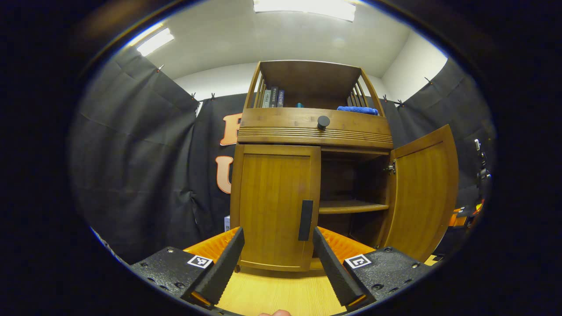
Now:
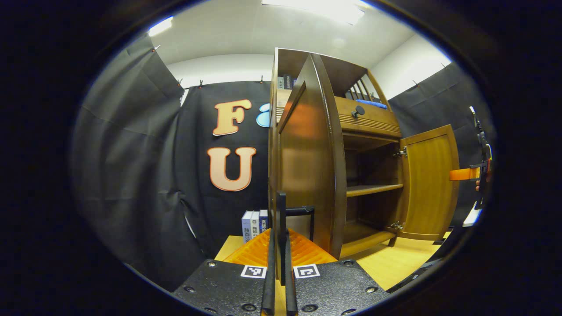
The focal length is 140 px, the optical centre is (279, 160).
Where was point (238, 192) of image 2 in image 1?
hidden
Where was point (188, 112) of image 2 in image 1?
[202, 123]
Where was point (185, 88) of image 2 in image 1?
[200, 101]
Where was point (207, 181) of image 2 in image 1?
[214, 184]
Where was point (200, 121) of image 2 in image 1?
[212, 131]
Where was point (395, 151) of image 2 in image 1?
[386, 165]
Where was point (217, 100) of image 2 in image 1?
[226, 112]
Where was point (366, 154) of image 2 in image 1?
[362, 165]
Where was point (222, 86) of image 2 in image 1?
[231, 99]
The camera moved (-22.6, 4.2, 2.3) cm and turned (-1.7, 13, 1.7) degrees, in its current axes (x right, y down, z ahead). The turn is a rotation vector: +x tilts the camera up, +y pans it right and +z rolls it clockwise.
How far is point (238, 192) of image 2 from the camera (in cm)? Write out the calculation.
In image 1: hidden, so can't triangulate
Estimated depth: about 82.0 cm
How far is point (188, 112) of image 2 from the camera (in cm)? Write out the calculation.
In image 1: (202, 123)
Lens distortion: too large to triangulate
Estimated depth: about 87.1 cm
